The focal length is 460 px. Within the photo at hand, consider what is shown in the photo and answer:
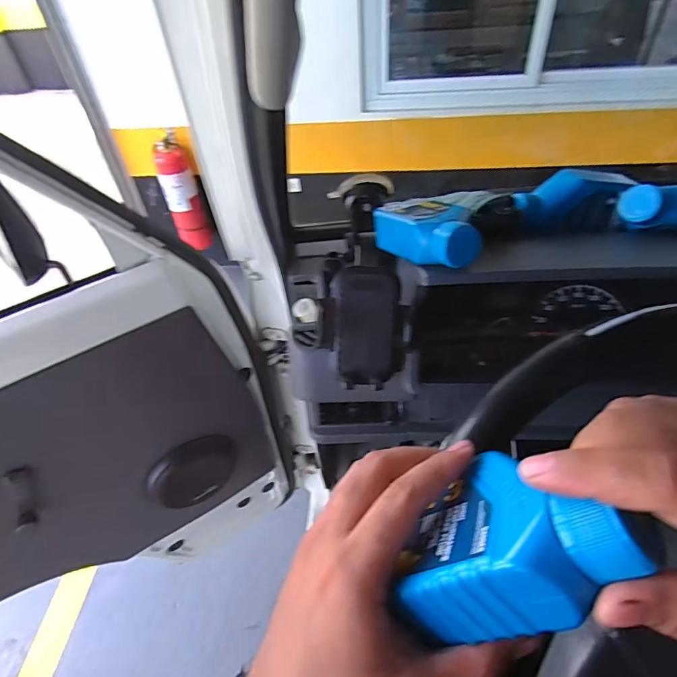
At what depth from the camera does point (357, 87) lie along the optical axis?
2251 mm

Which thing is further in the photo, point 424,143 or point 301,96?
point 301,96

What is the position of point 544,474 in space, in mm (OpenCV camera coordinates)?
(77, 51, 172)

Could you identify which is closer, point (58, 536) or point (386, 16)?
point (58, 536)

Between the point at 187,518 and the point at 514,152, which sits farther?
the point at 187,518

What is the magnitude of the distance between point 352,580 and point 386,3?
97.83 inches

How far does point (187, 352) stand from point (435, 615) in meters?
0.687

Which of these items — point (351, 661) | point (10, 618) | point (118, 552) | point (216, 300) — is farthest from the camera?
point (10, 618)

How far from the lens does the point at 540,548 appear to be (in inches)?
6.85

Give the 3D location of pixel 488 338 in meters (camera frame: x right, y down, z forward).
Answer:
(0.170, 0.000, 0.522)

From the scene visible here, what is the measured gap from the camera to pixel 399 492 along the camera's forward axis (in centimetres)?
21.3

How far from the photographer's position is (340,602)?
199 mm

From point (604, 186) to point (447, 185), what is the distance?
0.175 metres

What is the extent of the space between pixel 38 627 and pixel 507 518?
1944 mm

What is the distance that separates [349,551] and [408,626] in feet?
0.144

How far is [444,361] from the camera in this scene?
52.7 centimetres

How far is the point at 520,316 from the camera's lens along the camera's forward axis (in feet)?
1.691

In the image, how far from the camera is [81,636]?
5.006 ft

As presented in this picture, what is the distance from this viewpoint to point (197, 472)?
0.833 m

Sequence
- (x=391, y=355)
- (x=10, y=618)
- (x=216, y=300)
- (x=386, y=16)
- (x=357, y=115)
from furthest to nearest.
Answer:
(x=357, y=115), (x=386, y=16), (x=10, y=618), (x=216, y=300), (x=391, y=355)

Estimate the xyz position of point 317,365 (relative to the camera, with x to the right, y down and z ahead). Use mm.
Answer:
(-21, 27, 461)

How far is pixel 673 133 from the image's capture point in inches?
20.29

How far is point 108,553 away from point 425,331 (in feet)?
2.360
